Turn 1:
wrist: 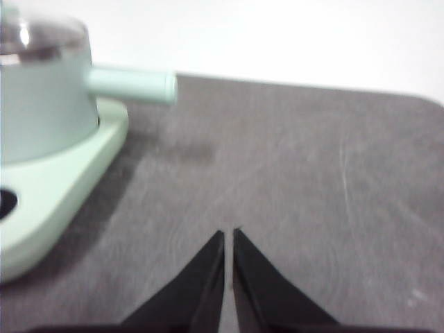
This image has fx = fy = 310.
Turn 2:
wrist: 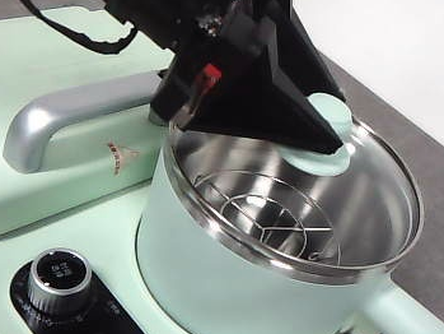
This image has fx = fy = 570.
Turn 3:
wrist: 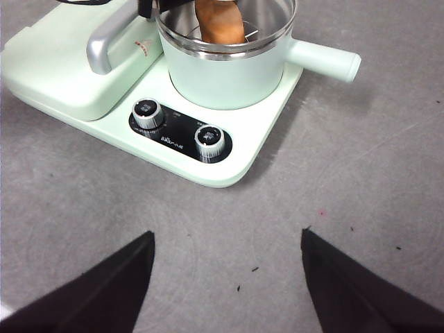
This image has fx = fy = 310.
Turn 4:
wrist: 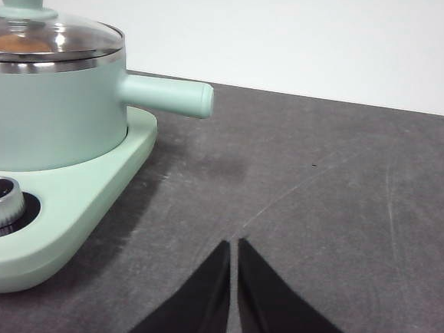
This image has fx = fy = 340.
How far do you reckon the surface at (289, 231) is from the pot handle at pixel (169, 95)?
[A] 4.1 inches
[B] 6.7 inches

B

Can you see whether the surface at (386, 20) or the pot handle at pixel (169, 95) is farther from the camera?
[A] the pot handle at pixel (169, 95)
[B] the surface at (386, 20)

B

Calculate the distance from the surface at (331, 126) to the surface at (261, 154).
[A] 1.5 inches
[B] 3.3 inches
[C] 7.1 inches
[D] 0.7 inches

C

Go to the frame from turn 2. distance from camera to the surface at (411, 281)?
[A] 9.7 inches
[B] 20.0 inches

B

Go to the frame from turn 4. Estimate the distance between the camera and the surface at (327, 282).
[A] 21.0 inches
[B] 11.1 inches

B

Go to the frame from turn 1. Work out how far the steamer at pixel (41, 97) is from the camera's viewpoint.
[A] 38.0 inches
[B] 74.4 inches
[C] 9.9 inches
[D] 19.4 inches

C

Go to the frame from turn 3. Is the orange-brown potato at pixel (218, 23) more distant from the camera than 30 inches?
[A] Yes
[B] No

B

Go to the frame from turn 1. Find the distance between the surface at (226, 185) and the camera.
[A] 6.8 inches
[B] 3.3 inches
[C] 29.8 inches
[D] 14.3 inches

D

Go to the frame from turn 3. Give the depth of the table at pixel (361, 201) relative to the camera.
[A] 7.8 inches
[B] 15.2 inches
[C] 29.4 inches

B

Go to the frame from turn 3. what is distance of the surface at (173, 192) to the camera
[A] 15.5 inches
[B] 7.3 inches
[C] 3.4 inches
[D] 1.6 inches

A

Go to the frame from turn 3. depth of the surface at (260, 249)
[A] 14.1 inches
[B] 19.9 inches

A

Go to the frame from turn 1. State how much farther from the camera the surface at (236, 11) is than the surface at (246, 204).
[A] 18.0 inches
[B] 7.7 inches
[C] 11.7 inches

C

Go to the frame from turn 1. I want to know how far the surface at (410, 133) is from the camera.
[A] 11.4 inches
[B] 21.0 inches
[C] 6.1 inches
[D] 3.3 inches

B

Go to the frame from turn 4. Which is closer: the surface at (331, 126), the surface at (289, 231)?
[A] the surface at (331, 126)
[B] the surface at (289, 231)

B

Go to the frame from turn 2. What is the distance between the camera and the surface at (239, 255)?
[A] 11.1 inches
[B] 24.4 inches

A

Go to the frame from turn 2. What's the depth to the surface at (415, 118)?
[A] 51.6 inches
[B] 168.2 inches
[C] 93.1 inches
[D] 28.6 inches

D

